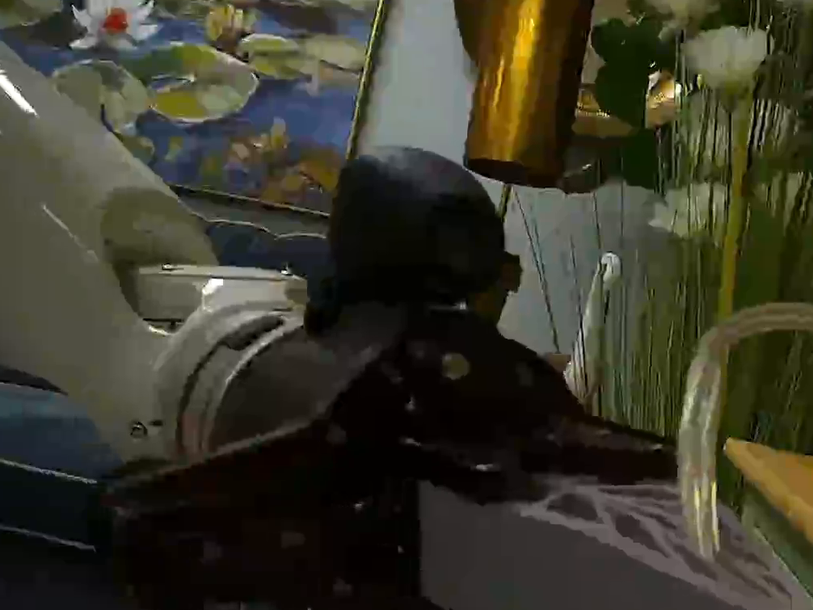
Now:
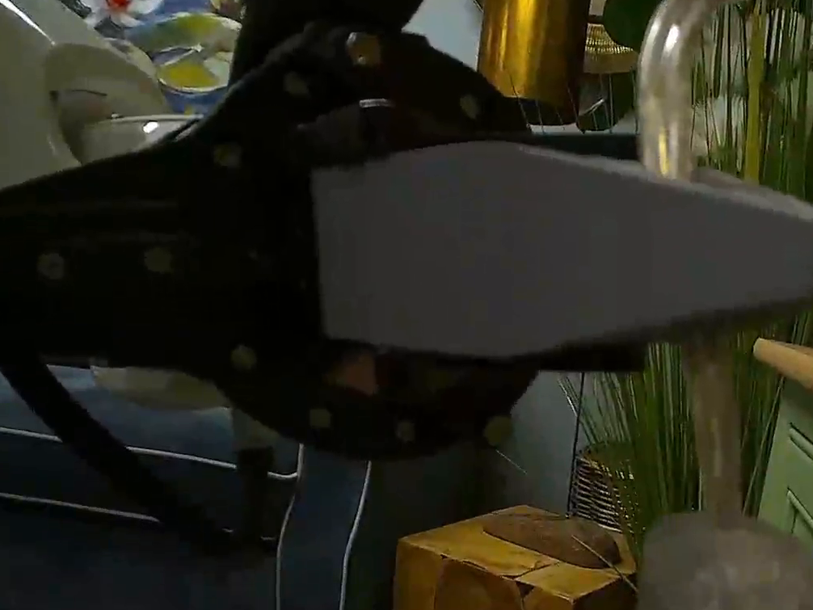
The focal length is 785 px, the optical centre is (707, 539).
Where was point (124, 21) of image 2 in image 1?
[119, 45]
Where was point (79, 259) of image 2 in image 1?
[226, 540]
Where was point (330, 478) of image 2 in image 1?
hidden
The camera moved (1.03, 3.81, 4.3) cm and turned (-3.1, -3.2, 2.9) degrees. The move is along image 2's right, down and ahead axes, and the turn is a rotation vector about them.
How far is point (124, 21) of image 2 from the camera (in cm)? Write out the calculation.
In image 1: (119, 45)
Lens distortion: too large to triangulate
Depth ≈ 174.4 cm
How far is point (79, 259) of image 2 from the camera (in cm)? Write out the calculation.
In image 1: (226, 540)
Lens distortion: too large to triangulate
Depth ≈ 10.2 cm
